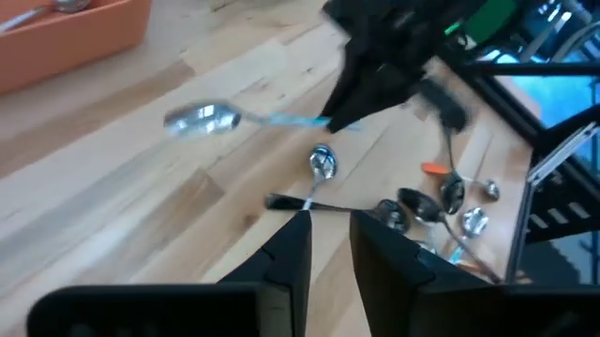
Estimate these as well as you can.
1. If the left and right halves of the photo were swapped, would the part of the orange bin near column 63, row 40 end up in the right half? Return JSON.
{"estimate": "yes"}
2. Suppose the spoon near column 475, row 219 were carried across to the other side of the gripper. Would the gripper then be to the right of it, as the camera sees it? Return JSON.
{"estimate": "yes"}
